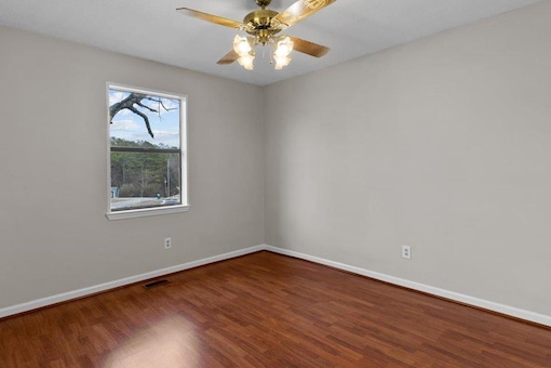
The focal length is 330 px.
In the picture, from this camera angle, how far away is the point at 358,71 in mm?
3799

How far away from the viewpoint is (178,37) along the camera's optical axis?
3016 mm

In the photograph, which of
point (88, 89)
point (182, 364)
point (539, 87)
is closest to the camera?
point (182, 364)

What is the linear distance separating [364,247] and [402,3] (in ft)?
8.25

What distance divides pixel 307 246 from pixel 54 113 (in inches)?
130

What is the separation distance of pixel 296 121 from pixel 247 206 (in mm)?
1424

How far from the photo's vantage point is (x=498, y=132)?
113 inches

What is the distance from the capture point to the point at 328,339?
249cm

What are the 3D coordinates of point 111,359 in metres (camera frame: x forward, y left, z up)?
(2.20, 1.10, -1.17)

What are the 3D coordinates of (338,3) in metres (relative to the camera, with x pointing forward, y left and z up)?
(2.50, -0.49, 1.41)

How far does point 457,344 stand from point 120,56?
401 cm

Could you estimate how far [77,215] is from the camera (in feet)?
10.4

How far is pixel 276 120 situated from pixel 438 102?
2.24m

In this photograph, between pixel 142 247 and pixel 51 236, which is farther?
pixel 142 247

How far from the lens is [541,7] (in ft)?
8.54

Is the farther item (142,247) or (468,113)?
(142,247)

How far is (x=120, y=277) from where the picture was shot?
352cm

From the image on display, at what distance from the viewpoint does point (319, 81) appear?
420cm

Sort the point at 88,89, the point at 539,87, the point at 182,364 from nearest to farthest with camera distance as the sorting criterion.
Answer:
1. the point at 182,364
2. the point at 539,87
3. the point at 88,89

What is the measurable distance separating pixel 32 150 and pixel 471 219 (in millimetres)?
4042

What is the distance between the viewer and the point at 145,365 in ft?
7.09

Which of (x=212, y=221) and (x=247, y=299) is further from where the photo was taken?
(x=212, y=221)

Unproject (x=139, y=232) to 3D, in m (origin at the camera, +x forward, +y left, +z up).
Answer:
(3.67, 1.55, -0.54)
